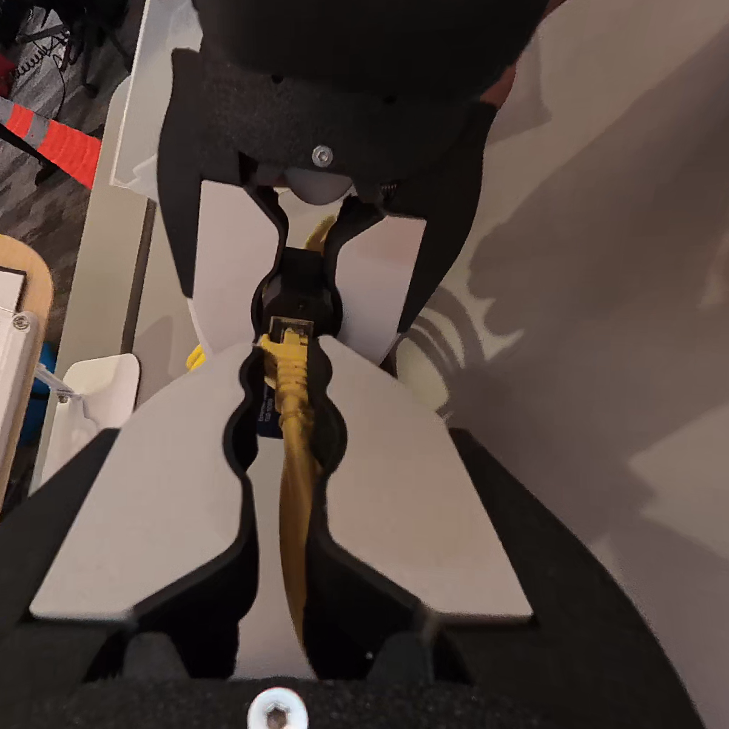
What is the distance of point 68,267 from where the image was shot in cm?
218.6

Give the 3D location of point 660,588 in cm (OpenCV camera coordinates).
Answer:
(11.9, 9.5, 22.5)

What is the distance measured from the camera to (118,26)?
2598 mm

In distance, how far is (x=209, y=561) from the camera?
6.5 centimetres

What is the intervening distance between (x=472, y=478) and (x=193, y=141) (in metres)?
0.120

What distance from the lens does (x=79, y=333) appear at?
0.565m

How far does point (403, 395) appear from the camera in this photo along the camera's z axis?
106 millimetres

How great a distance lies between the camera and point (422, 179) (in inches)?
5.88

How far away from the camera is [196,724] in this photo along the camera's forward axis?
1.77 inches

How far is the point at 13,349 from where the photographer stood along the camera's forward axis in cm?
34.1

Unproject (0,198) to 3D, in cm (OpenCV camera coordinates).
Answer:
(-259.6, -117.5, 309.9)

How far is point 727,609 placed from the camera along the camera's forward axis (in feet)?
0.702

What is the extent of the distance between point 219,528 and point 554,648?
4.6cm

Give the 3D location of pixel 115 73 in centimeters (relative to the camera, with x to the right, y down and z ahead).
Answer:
(-134.2, -153.2, 244.2)
